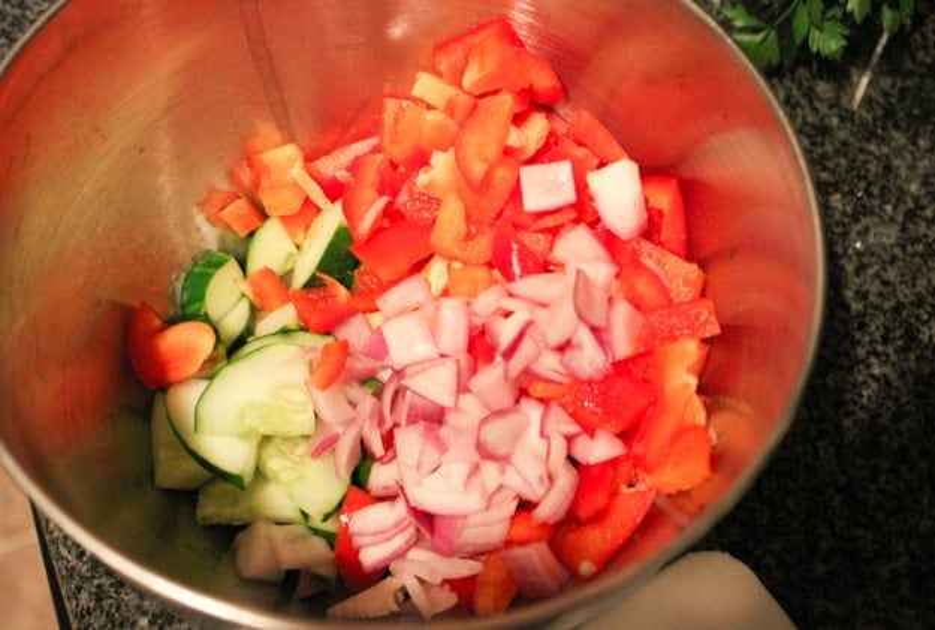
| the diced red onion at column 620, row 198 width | 1.3 cm. |
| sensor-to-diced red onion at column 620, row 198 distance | 38.2 cm. |
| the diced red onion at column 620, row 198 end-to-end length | 2.0 cm. |
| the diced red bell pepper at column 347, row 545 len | 2.7 cm. |
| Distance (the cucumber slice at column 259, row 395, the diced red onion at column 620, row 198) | 10.8 cm. |
